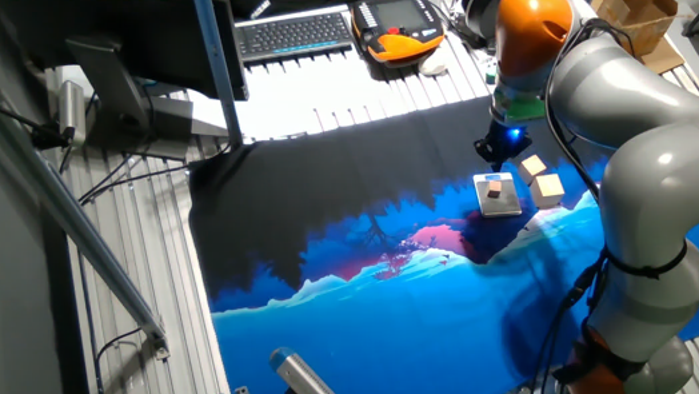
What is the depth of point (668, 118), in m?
0.818
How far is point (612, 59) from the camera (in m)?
0.865
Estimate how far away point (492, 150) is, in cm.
130.8
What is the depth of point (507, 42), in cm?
102.6
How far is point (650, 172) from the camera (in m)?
0.733
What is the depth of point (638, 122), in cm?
84.8
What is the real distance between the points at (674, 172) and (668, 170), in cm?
0.7
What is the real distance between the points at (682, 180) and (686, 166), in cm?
1.8
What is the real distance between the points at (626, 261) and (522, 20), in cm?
42.5
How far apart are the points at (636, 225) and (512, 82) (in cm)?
43.5
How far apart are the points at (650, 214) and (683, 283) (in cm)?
14.9
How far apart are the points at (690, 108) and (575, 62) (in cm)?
17.5
